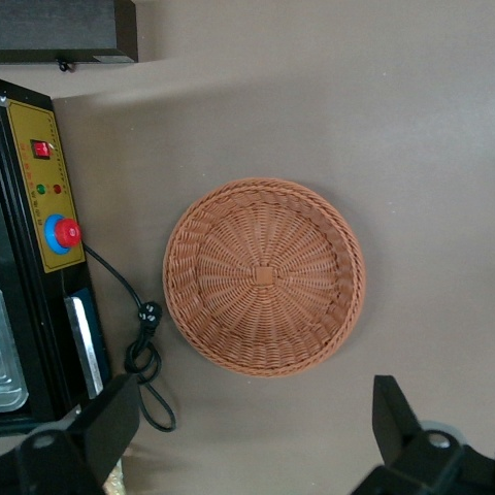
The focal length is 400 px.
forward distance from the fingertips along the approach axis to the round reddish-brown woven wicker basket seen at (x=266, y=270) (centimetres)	44.4
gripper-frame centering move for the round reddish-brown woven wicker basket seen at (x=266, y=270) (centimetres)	left: 1.9 / down: 4.9
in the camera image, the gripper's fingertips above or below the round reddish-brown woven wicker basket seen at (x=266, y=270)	below
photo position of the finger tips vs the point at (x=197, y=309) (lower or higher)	lower
